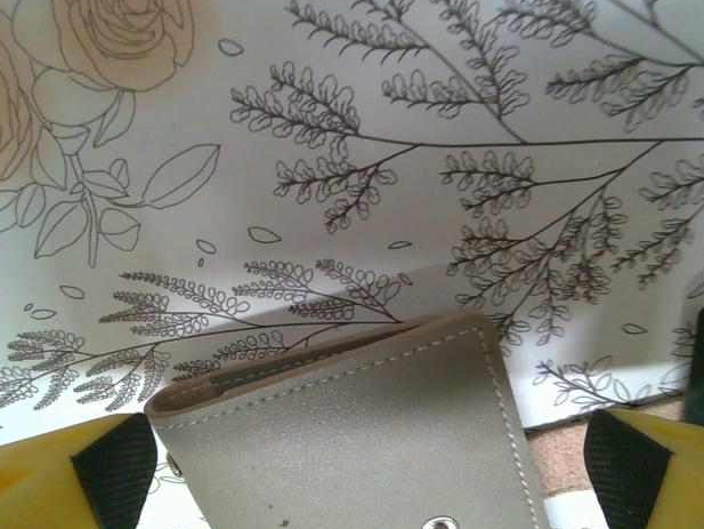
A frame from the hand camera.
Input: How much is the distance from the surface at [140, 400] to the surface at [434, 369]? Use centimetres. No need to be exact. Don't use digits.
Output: eight centimetres
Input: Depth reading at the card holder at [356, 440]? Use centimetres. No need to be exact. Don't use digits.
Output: ten centimetres
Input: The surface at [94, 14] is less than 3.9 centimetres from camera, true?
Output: no
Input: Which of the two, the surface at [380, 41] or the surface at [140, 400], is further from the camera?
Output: the surface at [140, 400]
